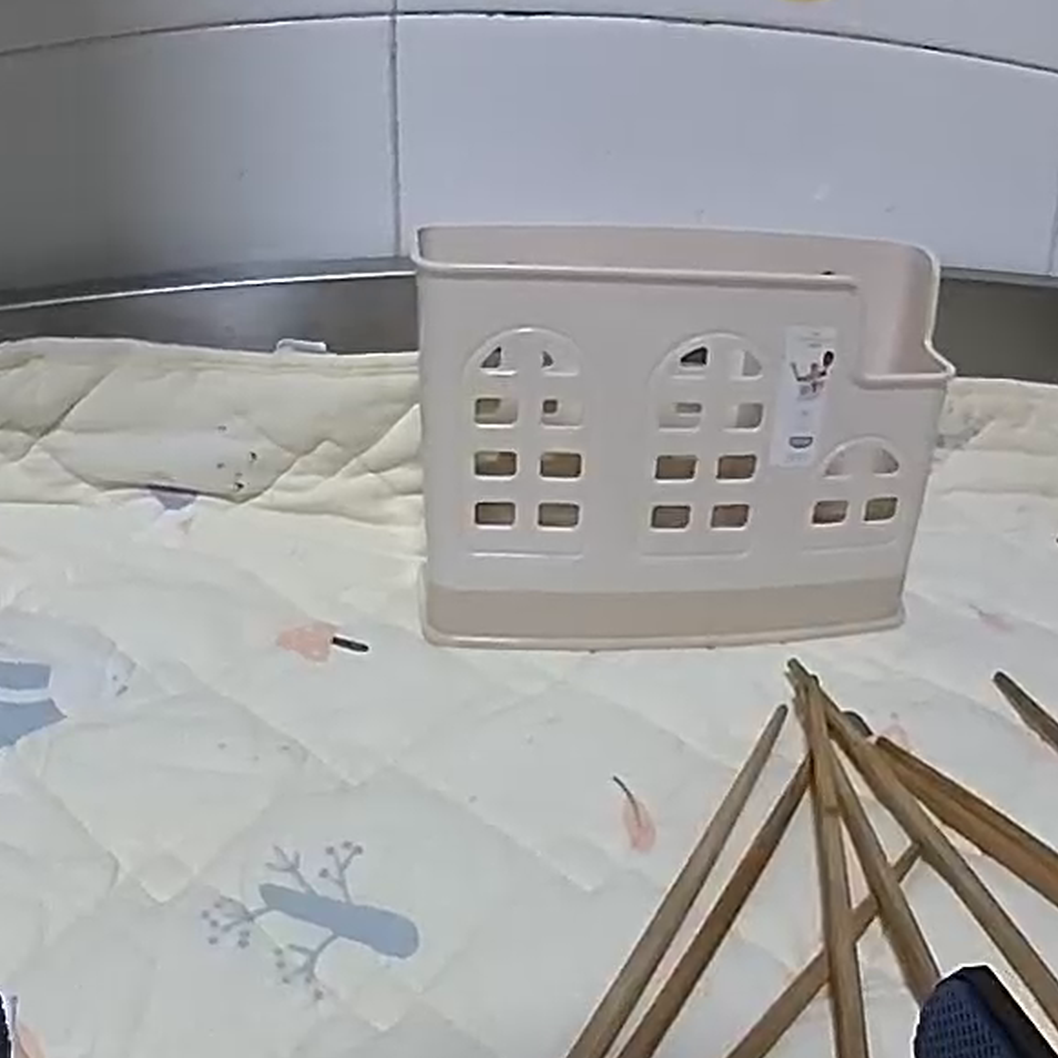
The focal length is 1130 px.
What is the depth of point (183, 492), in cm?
45.6
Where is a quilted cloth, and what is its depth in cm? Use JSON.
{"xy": [295, 878], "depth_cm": 31.4}
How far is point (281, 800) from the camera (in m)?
0.34
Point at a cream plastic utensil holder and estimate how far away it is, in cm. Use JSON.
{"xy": [671, 434], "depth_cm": 36.8}
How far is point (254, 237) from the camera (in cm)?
45.0
